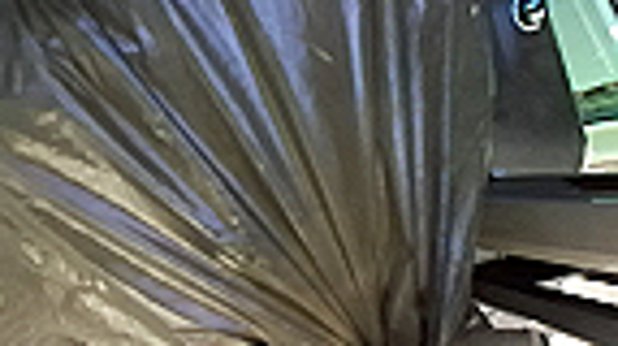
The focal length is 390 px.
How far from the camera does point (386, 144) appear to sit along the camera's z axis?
0.441 feet

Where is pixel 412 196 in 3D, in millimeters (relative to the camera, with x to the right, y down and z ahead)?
(36, 8, 136)

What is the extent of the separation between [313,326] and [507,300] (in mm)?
119

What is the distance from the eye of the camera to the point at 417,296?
133 mm

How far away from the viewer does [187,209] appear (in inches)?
5.28

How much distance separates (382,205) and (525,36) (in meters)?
0.549

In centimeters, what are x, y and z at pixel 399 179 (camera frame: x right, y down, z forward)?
(3.1, 0.2, 13.5)

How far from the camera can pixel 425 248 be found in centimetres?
13.6

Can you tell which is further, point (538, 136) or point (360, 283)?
point (538, 136)

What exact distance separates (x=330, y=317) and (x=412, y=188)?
0.172ft

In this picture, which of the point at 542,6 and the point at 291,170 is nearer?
the point at 291,170

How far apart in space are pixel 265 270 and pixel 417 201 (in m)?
0.057

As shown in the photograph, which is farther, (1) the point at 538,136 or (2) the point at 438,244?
(1) the point at 538,136

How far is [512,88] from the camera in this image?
54.4 cm

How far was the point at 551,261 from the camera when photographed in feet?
0.622

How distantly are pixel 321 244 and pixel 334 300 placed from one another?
0.020 meters

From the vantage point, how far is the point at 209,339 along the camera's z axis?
14.1 centimetres

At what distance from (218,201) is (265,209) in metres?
0.017

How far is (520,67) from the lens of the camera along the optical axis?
55.3cm

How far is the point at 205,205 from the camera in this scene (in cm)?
13.3

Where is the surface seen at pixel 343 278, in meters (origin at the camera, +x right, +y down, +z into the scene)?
(0.012, 0.036, 0.132)
